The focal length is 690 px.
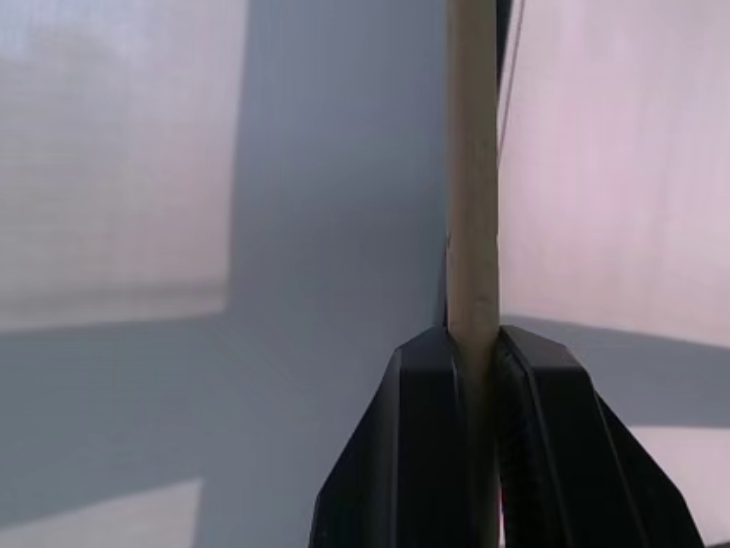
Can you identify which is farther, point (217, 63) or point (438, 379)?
point (217, 63)

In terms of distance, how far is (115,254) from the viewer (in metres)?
0.68

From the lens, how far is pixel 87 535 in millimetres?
696

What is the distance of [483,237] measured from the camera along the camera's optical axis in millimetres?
92

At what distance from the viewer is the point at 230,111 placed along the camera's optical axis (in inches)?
28.07

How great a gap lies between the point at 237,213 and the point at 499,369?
67.2 cm

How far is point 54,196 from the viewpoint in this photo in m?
0.64

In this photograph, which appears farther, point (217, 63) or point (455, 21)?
point (217, 63)

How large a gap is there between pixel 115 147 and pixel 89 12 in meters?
0.12

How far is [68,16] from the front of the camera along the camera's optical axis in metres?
0.62

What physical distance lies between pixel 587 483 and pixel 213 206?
2.258 ft

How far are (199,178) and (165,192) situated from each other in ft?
0.12

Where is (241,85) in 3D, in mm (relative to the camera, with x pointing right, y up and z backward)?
(-125, 191, -712)

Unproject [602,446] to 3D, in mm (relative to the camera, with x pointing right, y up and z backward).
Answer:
(24, -17, -67)

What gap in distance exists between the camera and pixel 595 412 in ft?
0.23

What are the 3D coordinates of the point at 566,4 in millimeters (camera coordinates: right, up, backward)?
(252, 338, -850)

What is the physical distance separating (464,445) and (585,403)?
0.01m

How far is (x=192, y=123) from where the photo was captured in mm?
696

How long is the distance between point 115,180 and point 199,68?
137 mm

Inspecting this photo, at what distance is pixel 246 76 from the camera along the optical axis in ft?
2.33
